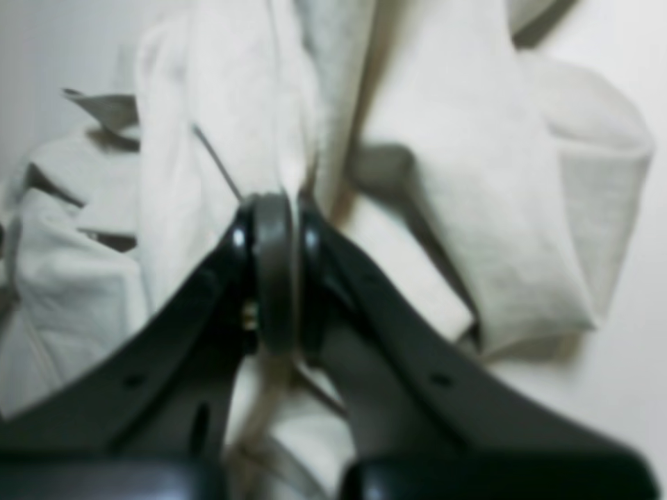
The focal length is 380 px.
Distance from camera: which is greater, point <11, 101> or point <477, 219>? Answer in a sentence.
That would be point <11, 101>.

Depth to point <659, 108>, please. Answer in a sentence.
It's roughly 15 cm from the lens.

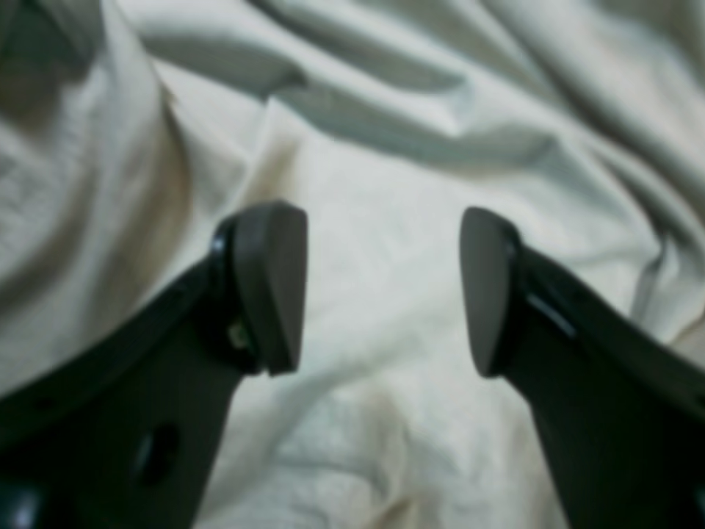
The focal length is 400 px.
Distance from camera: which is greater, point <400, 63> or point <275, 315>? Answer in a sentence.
That would be point <400, 63>.

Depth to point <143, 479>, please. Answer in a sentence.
It's roughly 6 cm from the lens.

